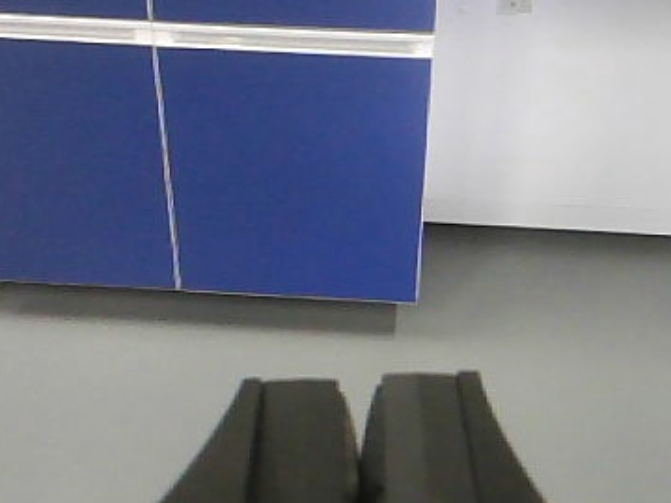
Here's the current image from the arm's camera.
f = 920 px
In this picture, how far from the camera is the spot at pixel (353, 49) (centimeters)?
Approximately 123.9 centimeters

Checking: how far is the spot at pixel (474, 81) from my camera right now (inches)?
Approximately 63.5 inches

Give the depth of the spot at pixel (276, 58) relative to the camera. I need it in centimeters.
Approximately 125.6 centimeters

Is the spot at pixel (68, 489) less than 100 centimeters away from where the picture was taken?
No

